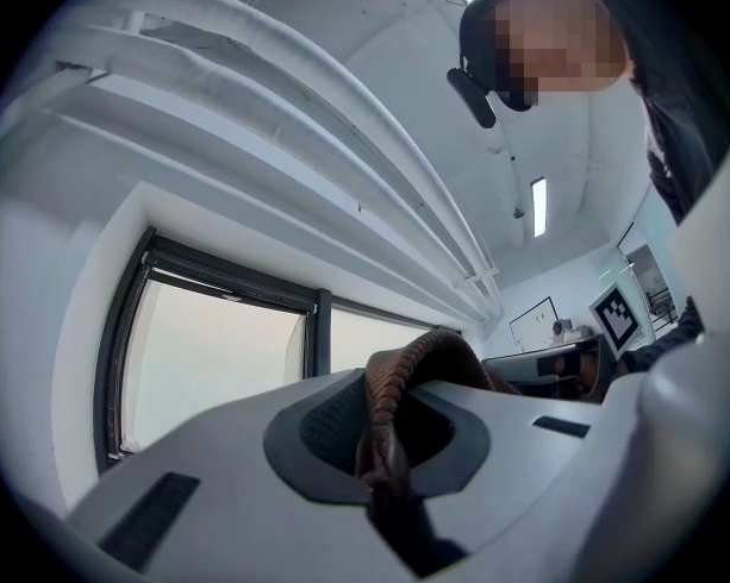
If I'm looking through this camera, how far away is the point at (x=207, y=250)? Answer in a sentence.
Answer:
In camera coordinates, the point at (x=207, y=250) has a depth of 0.623 metres.
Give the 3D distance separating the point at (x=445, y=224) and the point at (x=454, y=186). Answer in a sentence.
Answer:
The vector from the point at (x=445, y=224) to the point at (x=454, y=186) has a length of 1.537 metres.
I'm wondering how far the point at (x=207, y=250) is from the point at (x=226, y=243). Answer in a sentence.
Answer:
distance from the point at (x=226, y=243) to the point at (x=207, y=250) is roughly 0.135 metres
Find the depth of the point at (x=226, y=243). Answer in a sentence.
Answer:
The distance between the lens and the point at (x=226, y=243) is 0.597 metres.
